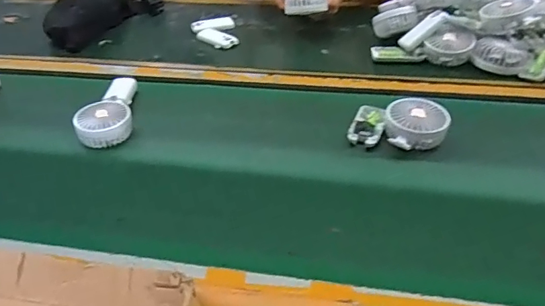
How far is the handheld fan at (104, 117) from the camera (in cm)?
80.7
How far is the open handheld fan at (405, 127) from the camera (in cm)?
71.2
